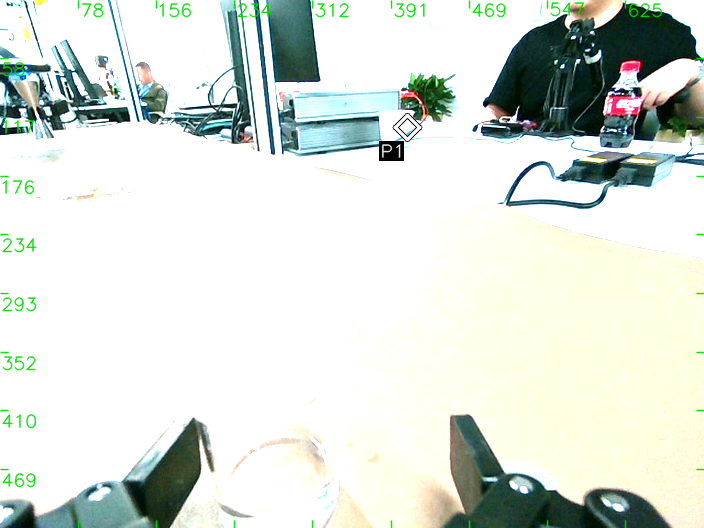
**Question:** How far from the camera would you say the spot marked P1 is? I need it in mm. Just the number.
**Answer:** 806

